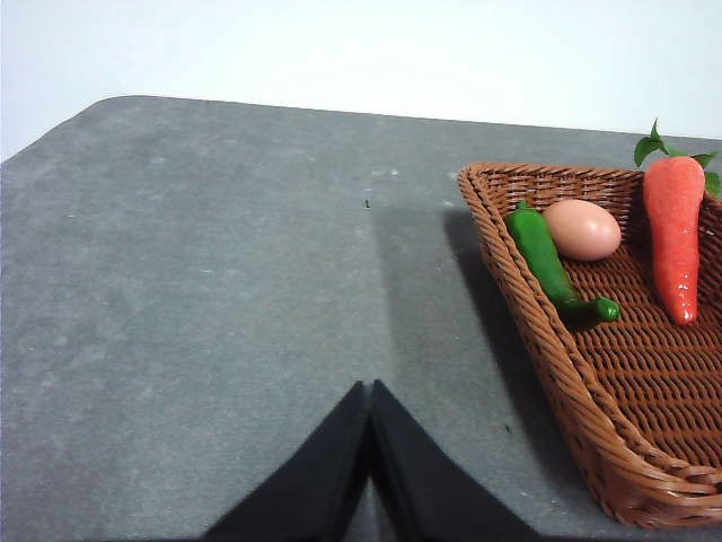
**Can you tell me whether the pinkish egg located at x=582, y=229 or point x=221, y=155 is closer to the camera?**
the pinkish egg located at x=582, y=229

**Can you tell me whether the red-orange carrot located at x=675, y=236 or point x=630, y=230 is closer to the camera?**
the red-orange carrot located at x=675, y=236

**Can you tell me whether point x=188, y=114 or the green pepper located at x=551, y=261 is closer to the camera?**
the green pepper located at x=551, y=261

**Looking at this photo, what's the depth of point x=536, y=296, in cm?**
approx. 25.7 cm

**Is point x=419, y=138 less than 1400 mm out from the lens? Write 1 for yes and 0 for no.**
1

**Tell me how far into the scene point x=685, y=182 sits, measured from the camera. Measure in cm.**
approx. 37.0 cm

